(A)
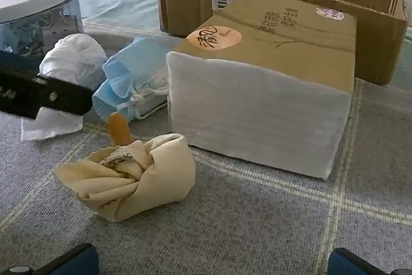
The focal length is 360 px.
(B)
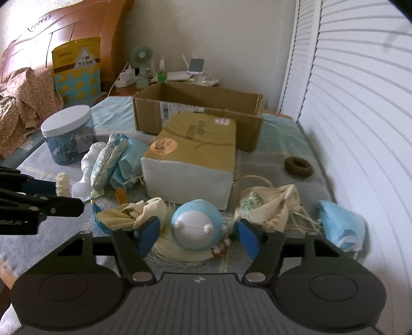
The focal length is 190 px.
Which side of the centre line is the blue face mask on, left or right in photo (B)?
right
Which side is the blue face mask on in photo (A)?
left
